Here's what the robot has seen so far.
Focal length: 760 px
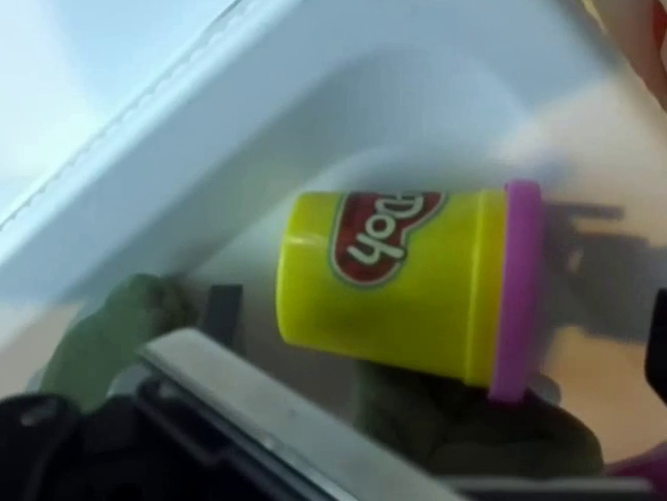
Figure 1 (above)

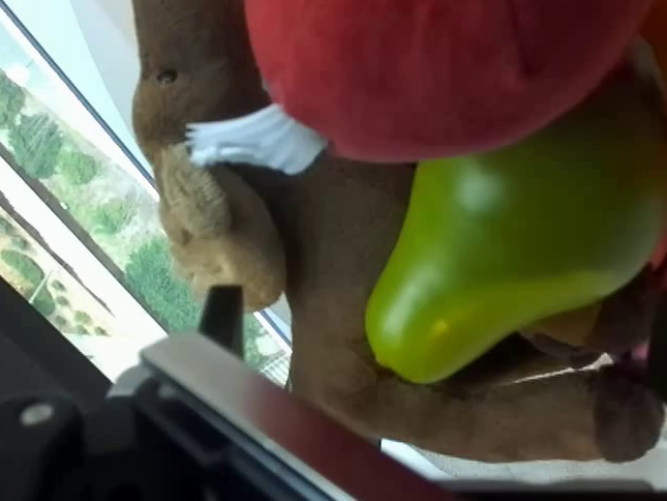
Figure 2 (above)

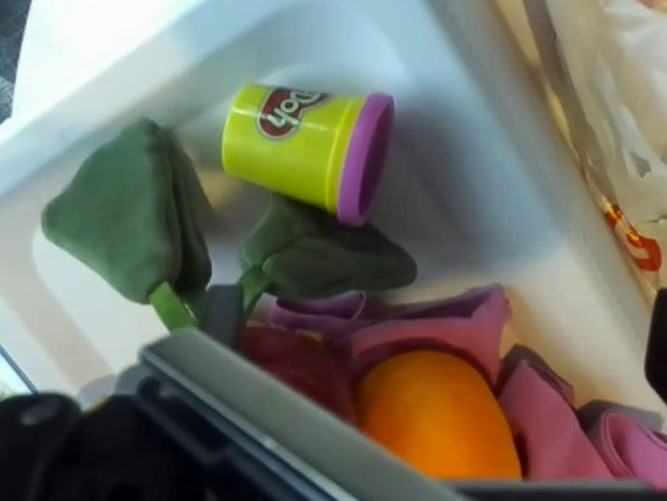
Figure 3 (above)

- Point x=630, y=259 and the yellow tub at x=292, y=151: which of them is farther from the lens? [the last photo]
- point x=630, y=259
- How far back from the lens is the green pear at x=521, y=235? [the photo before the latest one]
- It's 0.167 m away.
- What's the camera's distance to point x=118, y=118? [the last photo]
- 0.319 m.
